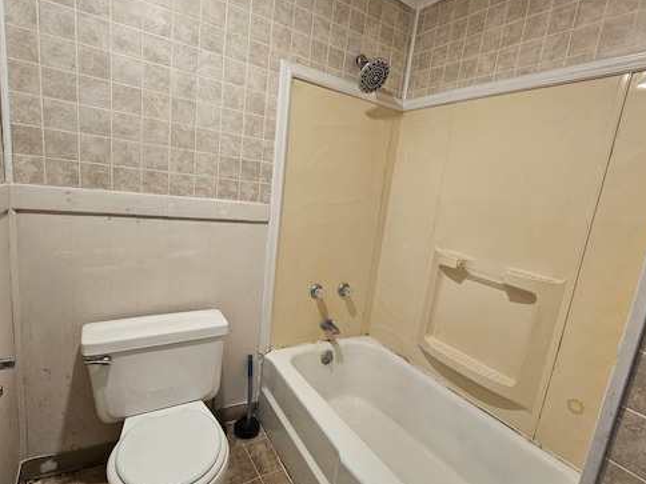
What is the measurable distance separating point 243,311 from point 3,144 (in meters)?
1.11

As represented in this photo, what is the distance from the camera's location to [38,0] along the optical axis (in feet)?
3.96

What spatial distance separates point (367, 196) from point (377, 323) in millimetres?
811

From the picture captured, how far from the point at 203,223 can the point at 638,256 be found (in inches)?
66.3

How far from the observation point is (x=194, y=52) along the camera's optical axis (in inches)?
56.6

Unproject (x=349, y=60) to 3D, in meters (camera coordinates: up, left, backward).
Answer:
(0.93, -0.14, -1.76)

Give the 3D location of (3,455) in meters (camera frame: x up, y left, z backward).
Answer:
(-0.73, 1.09, -1.15)

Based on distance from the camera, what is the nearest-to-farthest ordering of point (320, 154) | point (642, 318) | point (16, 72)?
point (642, 318)
point (16, 72)
point (320, 154)

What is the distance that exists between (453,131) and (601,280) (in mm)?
954

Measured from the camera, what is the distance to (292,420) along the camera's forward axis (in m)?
1.53

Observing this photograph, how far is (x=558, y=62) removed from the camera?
1.28 m

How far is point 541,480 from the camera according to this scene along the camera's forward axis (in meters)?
1.20

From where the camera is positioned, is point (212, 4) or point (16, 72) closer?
point (16, 72)

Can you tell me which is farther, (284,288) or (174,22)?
(284,288)

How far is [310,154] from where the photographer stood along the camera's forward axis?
1748mm

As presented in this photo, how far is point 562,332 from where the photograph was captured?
4.02ft

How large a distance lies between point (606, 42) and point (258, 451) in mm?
2285

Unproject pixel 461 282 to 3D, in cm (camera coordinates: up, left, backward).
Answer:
(-21, -70, -162)

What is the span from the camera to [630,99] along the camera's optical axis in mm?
1075

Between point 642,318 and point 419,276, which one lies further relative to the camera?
point 419,276

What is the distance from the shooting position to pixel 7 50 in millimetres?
1187

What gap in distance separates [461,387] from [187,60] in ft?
6.35

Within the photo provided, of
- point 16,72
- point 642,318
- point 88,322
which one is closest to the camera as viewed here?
point 642,318
